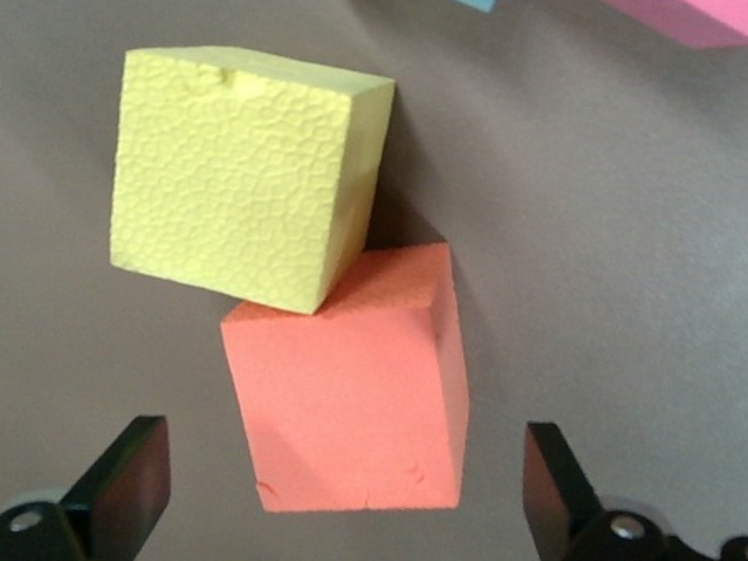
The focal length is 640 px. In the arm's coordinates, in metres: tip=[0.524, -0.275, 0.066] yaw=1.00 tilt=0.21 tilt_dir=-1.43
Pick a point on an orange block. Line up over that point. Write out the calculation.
Orange block: pixel (346, 384)
Spot straight below the gripper: (358, 426)
Offset right in the picture ≈ -0.002 m
Offset up in the picture ≈ 0.013 m
Picture right, in the arm's axes = (cos(yaw), sin(yaw)) = (cos(1.00), sin(1.00)) = (0.540, 0.841)
Picture up, in the arm's axes = (-sin(yaw), cos(yaw)) = (-0.841, 0.540)
Move = offset right × picture right + offset up × picture up = -0.002 × (0.540, 0.841) + 0.013 × (-0.841, 0.540) = (-0.012, 0.005) m
New position = tip + move = (0.524, -0.275) + (-0.012, 0.005) = (0.512, -0.270) m
Distance to move = √((-0.012)² + 0.005²) = 0.013 m
Lined up before moving (within 0.02 m)? 0.013 < 0.02, so yes
